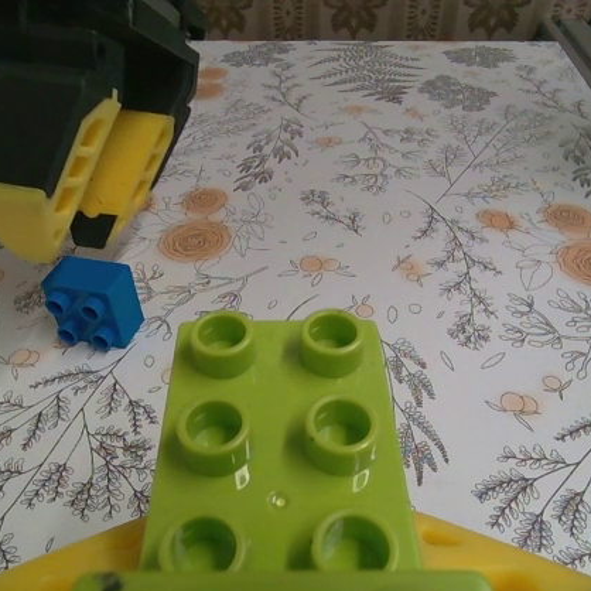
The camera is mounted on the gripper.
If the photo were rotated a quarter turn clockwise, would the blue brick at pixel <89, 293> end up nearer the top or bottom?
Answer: top
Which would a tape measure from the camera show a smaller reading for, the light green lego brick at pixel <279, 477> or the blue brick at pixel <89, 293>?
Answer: the light green lego brick
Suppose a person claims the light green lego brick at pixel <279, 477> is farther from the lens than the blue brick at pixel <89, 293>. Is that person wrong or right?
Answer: wrong
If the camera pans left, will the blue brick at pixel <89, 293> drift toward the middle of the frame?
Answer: yes
